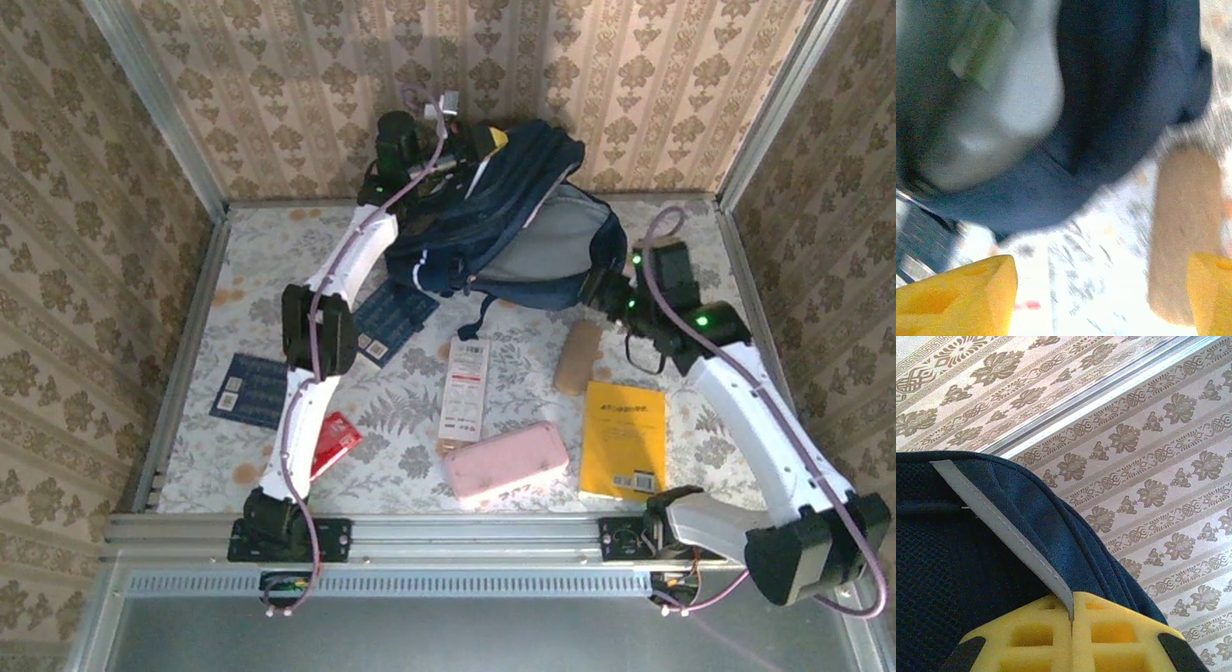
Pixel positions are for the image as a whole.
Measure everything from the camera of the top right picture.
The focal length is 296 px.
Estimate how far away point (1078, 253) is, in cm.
34.3
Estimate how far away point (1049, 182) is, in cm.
15.4
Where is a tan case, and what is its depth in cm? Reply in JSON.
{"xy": [1185, 229], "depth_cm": 27.3}
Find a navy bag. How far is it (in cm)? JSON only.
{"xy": [1110, 87], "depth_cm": 14.7}
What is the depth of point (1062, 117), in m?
0.142
